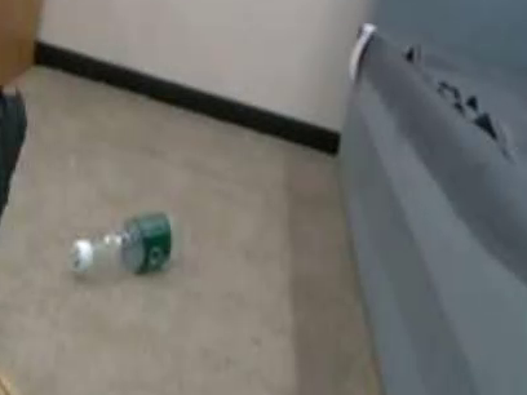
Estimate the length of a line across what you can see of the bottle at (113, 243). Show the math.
True size ≈ 15.1 cm
Opposite edges: (73, 244), (173, 242)
Size in pixels = sqrt((173 - 73)^2 + (244 - 242)^2) = 100 px
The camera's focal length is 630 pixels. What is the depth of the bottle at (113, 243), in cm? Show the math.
Distance = focal length * true size / size in pixels = 630 * 15.1 / 100 = 95.1 cm
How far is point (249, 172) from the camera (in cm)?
139.1
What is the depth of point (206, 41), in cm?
163.1
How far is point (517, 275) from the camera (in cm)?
46.2
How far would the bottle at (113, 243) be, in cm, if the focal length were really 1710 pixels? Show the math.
Distance = focal length * true size / size in pixels = 1710 * 15.1 / 100 = 258.2 cm
